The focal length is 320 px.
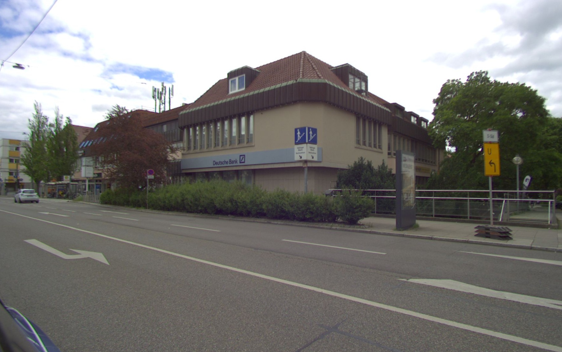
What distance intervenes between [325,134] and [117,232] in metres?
14.1

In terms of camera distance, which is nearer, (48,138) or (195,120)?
(195,120)

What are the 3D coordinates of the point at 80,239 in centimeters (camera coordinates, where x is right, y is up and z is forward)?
(-564, -173, 895)

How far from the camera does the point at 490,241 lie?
318 inches

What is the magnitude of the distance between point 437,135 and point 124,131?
29.4 m

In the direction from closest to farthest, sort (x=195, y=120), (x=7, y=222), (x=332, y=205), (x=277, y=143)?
1. (x=332, y=205)
2. (x=7, y=222)
3. (x=277, y=143)
4. (x=195, y=120)

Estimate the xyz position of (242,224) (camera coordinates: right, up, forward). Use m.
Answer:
(-1.63, -1.97, 13.25)

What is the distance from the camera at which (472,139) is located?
29.6 m

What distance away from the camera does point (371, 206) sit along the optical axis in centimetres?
1114

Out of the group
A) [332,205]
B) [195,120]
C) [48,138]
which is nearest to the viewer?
[332,205]

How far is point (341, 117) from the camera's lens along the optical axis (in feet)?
72.7

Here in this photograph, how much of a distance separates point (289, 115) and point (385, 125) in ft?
36.8

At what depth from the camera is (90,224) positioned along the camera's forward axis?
13.1 meters

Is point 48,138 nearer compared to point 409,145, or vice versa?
point 409,145

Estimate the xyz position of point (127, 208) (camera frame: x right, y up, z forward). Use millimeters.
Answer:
(-11753, -2418, 24315)

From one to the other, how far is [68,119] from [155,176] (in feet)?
117

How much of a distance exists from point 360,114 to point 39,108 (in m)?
68.1

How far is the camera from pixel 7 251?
7.34 m

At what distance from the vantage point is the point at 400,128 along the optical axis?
3181 cm

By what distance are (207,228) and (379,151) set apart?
62.7ft

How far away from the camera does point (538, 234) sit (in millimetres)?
9045

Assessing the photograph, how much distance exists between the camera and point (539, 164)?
1061 inches

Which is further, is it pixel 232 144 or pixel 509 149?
pixel 509 149
